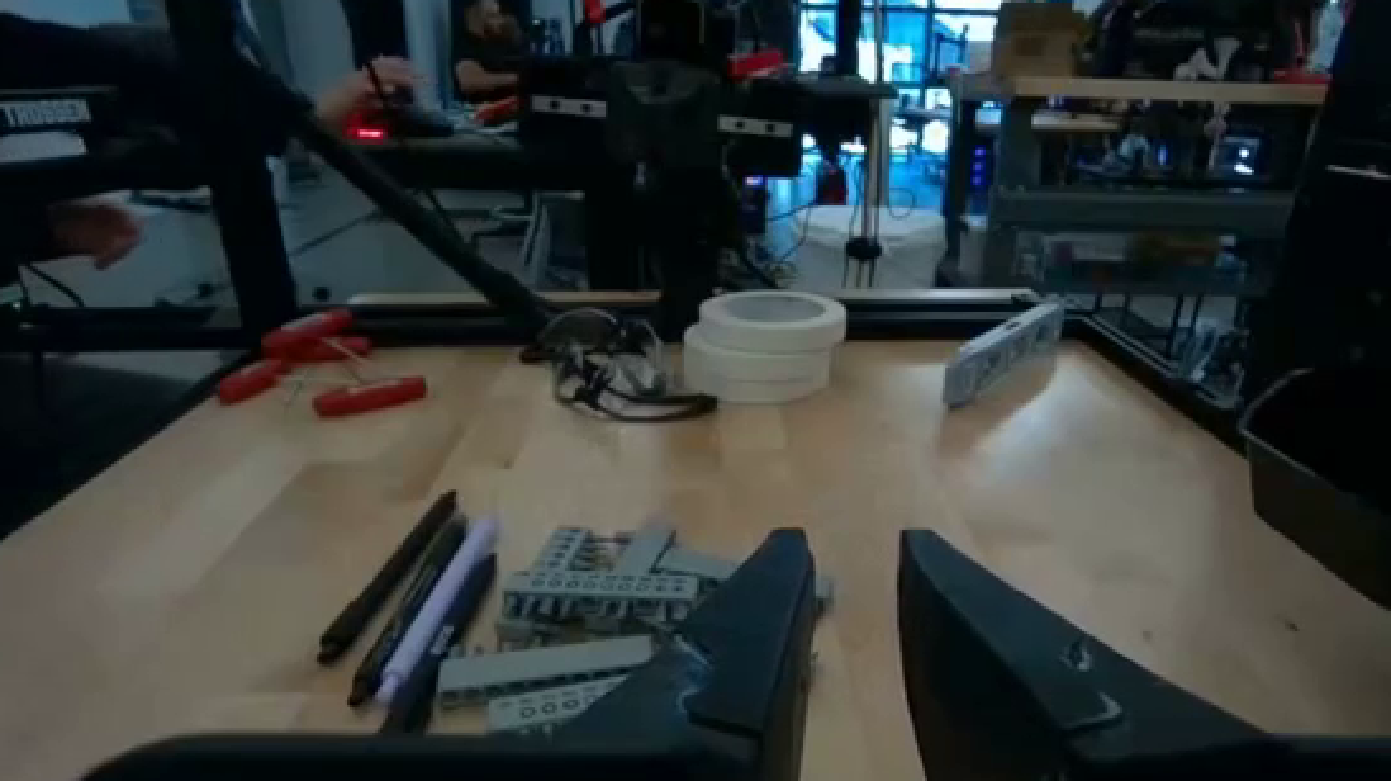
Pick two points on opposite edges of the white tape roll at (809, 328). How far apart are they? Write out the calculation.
Physical size ≈ 10.4 cm
Opposite edges: (700, 320), (844, 320)
Size in the image = 844 - 700 = 144 px
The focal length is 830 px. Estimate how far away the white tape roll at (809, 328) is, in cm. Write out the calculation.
Distance = focal length × physical size / size in the image = 830 × 10.4 / 144 = 59.9 cm
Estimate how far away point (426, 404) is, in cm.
59.0
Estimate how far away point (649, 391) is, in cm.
61.0
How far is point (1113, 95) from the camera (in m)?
2.01
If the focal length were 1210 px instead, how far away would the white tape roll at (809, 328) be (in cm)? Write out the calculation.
Distance = focal length × physical size / size in the image = 1210 × 10.4 / 144 = 87.4 cm
